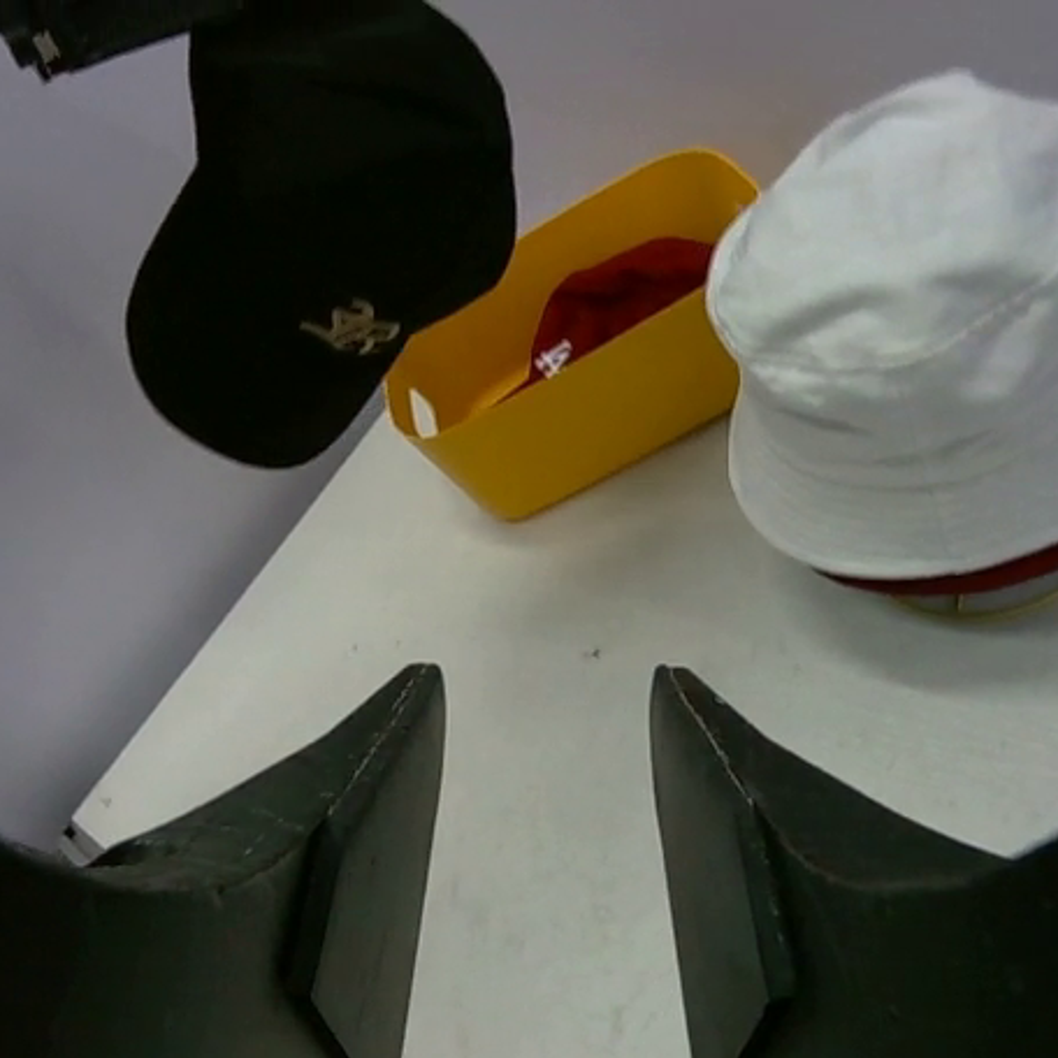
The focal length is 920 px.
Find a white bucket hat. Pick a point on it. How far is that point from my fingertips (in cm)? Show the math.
Where the fingertips would meet: pixel (529, 669), depth: about 14.9 cm
White bucket hat: pixel (957, 307), depth: about 33.9 cm
Forward = object depth - fingertip depth = 33.9 - 14.9 = 19.0 cm
Right of the fingertips: about 15.6 cm
Down from the fingertips: about -11.1 cm
Total distance = sqrt(forward^2 + right^2 + down^2) = sqrt(19.0^2 + 15.6^2 + (-11.1)^2) = 27.0 cm
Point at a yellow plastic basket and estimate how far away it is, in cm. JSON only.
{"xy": [530, 451], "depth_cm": 66.1}
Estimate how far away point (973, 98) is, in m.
0.353
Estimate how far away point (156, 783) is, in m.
0.743
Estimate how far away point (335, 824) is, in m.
0.083
